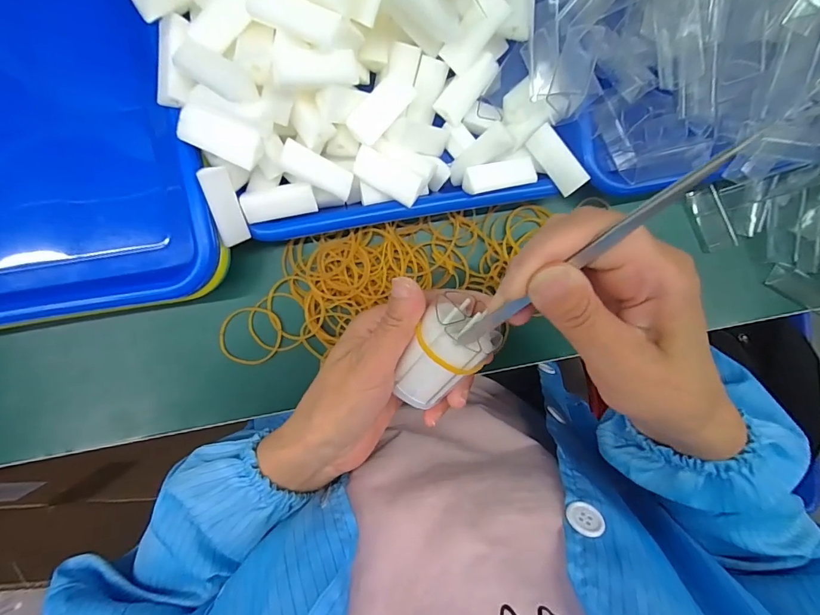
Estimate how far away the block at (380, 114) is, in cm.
25.5
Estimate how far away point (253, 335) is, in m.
0.30
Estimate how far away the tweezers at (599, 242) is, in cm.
16.7
